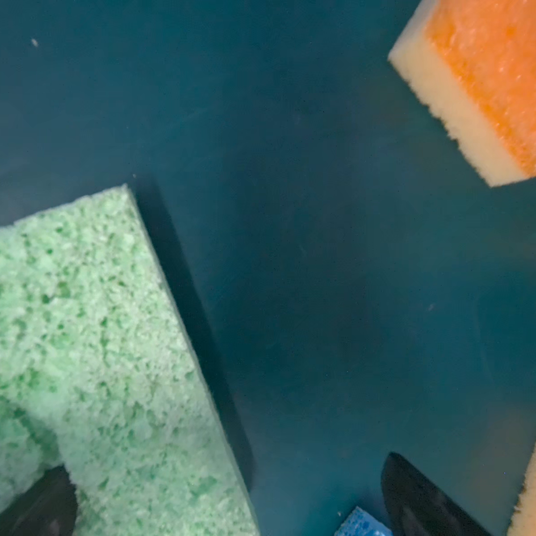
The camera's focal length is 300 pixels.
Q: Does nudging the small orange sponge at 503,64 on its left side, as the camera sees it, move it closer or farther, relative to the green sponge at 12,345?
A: farther
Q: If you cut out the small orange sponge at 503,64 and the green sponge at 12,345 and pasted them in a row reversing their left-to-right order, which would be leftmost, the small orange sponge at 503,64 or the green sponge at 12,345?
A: the small orange sponge
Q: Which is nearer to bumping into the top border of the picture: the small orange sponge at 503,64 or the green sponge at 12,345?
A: the small orange sponge
